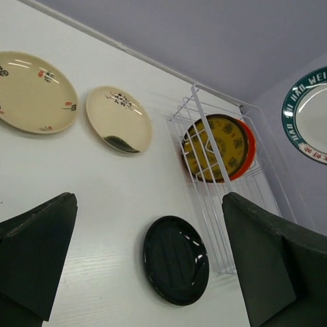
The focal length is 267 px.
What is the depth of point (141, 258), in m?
0.423
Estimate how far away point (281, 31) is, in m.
0.719
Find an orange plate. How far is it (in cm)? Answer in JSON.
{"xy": [251, 147], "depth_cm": 53.7}
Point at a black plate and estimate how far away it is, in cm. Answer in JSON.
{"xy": [175, 259], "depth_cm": 45.9}
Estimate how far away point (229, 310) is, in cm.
49.7
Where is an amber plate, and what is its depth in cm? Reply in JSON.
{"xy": [232, 144], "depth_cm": 55.6}
